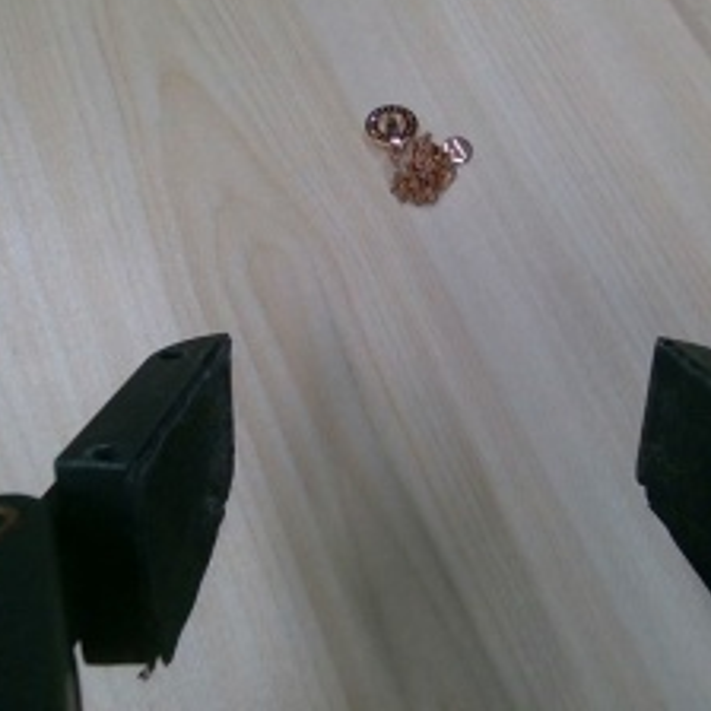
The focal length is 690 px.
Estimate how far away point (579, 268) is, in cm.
15.8
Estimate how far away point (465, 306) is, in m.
0.155
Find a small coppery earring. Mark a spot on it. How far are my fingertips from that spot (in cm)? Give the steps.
Where the fingertips would meet: at (424, 382), depth ≈ 11.2 cm
Small coppery earring: at (423, 163), depth ≈ 16.3 cm
Forward = object depth - fingertip depth = 16.3 - 11.2 = 5.1 cm
Right of the fingertips ≈ 0.4 cm
Down from the fingertips ≈ -4.8 cm
Total distance = √(forward² + right² + down²) = √(5.1² + 0.4² + (-4.8)²) = 7.0 cm
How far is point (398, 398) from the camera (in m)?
0.150
